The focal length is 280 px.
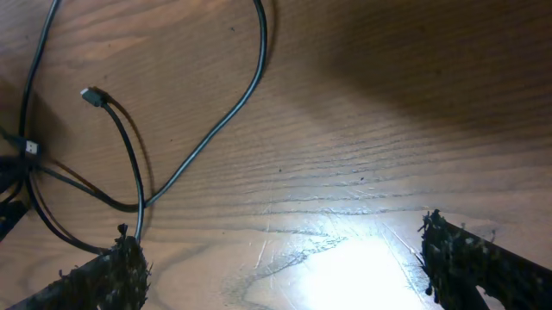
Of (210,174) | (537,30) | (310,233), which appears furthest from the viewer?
(210,174)

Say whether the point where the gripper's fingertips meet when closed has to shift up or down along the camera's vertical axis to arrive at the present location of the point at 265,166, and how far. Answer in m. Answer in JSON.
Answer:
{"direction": "up", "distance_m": 0.025}

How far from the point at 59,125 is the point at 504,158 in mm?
377

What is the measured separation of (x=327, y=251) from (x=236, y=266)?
0.077 meters

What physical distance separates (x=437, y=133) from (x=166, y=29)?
8.50 inches

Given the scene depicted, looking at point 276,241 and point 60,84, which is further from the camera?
point 60,84

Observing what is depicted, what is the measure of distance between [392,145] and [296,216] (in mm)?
82

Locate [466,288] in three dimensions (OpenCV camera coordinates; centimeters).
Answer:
(4.6, 3.2, 6.6)

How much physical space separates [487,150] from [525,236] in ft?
0.170

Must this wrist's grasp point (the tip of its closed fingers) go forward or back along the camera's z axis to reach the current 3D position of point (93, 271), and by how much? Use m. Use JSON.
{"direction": "back", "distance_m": 0.022}

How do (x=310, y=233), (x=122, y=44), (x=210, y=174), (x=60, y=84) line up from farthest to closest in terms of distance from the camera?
(x=60, y=84)
(x=122, y=44)
(x=210, y=174)
(x=310, y=233)

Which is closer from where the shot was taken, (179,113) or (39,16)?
(179,113)

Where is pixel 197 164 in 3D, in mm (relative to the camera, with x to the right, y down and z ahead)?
(-63, 9, 230)

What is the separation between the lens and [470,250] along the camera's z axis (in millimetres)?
70

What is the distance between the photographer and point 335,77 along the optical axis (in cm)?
18.3

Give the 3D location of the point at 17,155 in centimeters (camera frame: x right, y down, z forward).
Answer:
(-28.0, 0.2, 30.3)

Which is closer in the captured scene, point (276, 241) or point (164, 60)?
point (276, 241)

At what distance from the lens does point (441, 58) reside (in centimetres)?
16.1

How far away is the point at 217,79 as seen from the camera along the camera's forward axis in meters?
0.215

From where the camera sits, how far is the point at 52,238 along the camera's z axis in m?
0.312

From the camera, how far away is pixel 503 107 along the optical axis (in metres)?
0.152

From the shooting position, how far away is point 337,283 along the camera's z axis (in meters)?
0.197

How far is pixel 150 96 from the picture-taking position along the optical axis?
241 mm

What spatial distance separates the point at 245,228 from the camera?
8.64 inches

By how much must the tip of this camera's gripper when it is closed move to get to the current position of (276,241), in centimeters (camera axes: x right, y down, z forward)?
(0.2, 3.1, 11.6)

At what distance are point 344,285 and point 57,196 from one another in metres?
0.308

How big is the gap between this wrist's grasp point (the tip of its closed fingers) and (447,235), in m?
0.053
